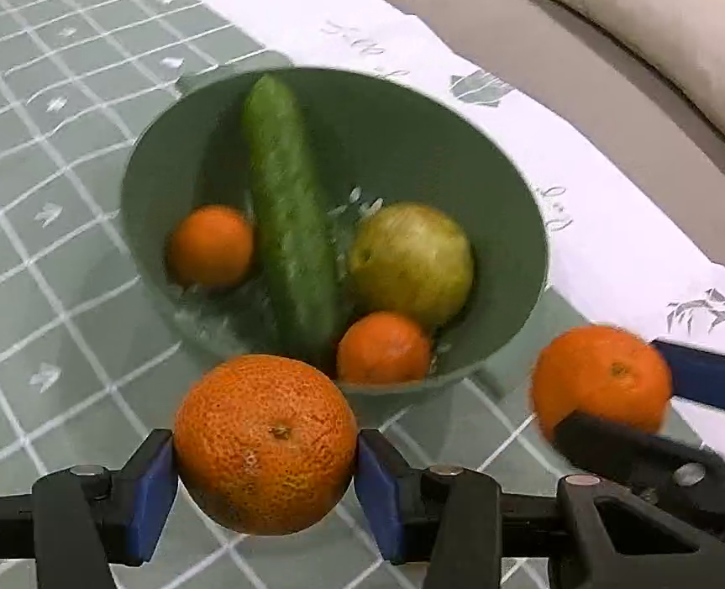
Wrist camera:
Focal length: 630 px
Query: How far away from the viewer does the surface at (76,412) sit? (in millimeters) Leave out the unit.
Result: 269
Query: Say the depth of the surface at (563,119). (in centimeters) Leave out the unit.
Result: 49.1
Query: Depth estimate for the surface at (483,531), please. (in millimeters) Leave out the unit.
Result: 85
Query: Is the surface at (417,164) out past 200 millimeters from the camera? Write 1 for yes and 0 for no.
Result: 1
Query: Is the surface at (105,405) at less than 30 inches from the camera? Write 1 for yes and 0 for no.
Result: 1
